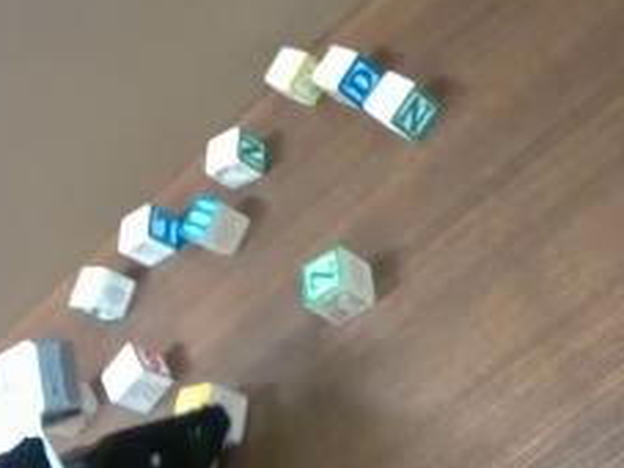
From the camera's viewpoint, the closer of the point at column 617, row 370 and the point at column 526, row 53 is the point at column 617, row 370.
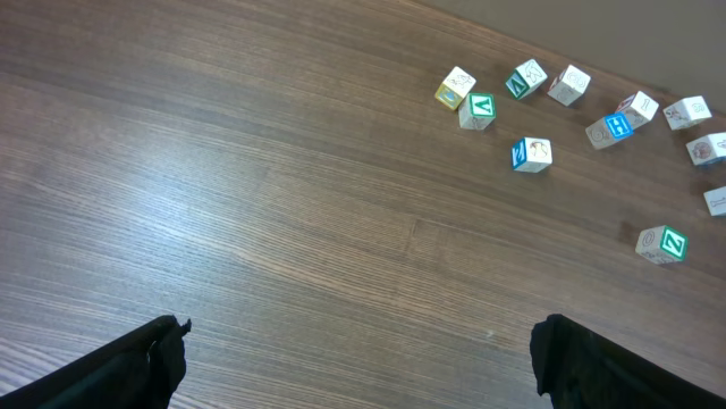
From the camera's viewpoint, the closer of the point at column 212, row 46 and the point at column 408, row 368 is the point at column 408, row 368.
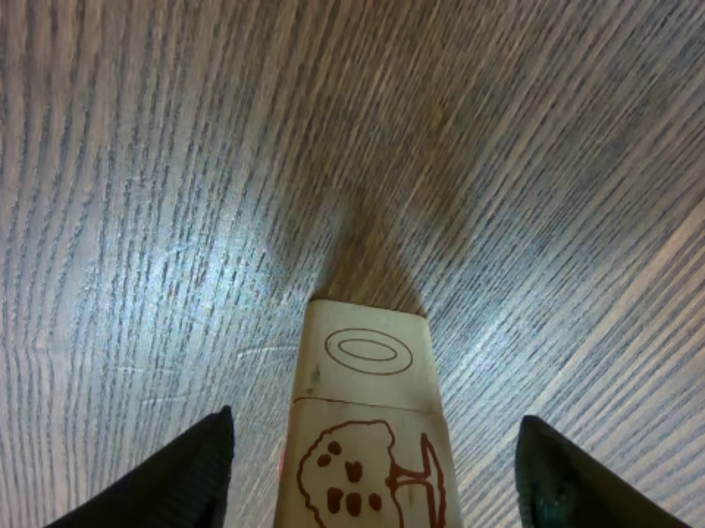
From the camera's viewpoint, the closer of the point at column 514, row 55 and the point at column 342, row 228 is the point at column 514, row 55.
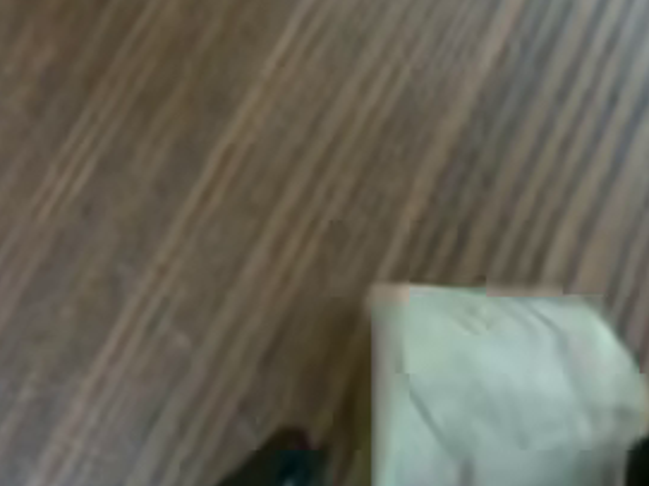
From the camera's viewpoint, the closer of the point at column 223, row 228 and the point at column 408, row 448 is the point at column 408, row 448.
